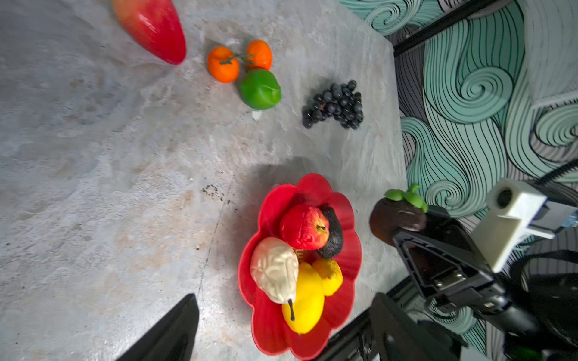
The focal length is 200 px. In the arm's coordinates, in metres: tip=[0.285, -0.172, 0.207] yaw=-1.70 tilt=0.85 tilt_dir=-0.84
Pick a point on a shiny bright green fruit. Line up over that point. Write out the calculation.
Shiny bright green fruit: pixel (259, 89)
Going straight down, the gripper lands at: (186, 248)
Offset right in the picture ≈ 0.075 m
Offset up in the picture ≈ 0.204 m
Picture right, in the arm's axes = (cos(yaw), sin(yaw)) = (cos(-1.70), sin(-1.70)) = (-0.129, -0.992)
Picture up, in the arm's axes = (-sin(yaw), cos(yaw)) = (0.992, -0.129)
Move = offset right * picture right + offset up * picture up = 0.075 * (-0.129, -0.992) + 0.204 * (0.992, -0.129) = (0.193, -0.101) m
New position = tip + move = (0.285, -0.172) + (0.193, -0.101) = (0.478, -0.273) m
Length of the move = sqrt(0.193^2 + (-0.101)^2) = 0.218 m
Already lined up (within 0.02 m)? 0.218 >= 0.02, so no
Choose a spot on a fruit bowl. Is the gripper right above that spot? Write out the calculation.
Fruit bowl: pixel (275, 339)
Going straight down, the gripper lands at: (186, 248)
Offset right in the picture ≈ 0.112 m
Offset up in the picture ≈ -0.119 m
Picture right, in the arm's axes = (cos(yaw), sin(yaw)) = (cos(-1.70), sin(-1.70)) = (-0.129, -0.992)
Picture up, in the arm's axes = (-sin(yaw), cos(yaw)) = (0.992, -0.129)
Move = offset right * picture right + offset up * picture up = 0.112 * (-0.129, -0.992) + (-0.119) * (0.992, -0.129) = (-0.132, -0.096) m
New position = tip + move = (0.285, -0.172) + (-0.132, -0.096) = (0.153, -0.268) m
Length of the move = sqrt((-0.132)^2 + (-0.096)^2) = 0.163 m
Lined up (within 0.02 m)? 0.163 >= 0.02, so no
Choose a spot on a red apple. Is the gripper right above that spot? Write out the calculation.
Red apple: pixel (303, 228)
Going straight down, the gripper lands at: (186, 248)
Offset right in the picture ≈ 0.142 m
Offset up in the picture ≈ 0.019 m
Picture right, in the arm's axes = (cos(yaw), sin(yaw)) = (cos(-1.70), sin(-1.70)) = (-0.129, -0.992)
Picture up, in the arm's axes = (-sin(yaw), cos(yaw)) = (0.992, -0.129)
Move = offset right * picture right + offset up * picture up = 0.142 * (-0.129, -0.992) + 0.019 * (0.992, -0.129) = (0.001, -0.143) m
New position = tip + move = (0.285, -0.172) + (0.001, -0.143) = (0.286, -0.315) m
Length of the move = sqrt(0.001^2 + (-0.143)^2) = 0.143 m
Lined up (within 0.02 m)? 0.143 >= 0.02, so no
